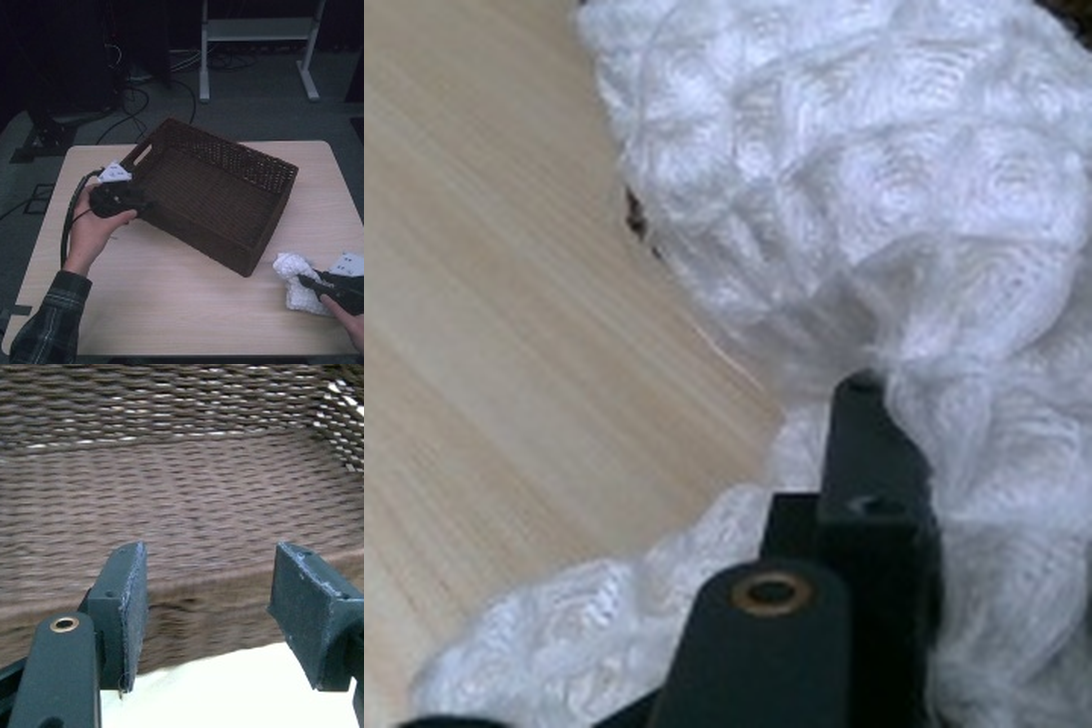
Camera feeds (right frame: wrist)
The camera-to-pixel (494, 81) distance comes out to 10.1 inches.
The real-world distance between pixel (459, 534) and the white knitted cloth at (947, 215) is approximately 4.9 inches.
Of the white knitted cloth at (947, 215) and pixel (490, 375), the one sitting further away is pixel (490, 375).
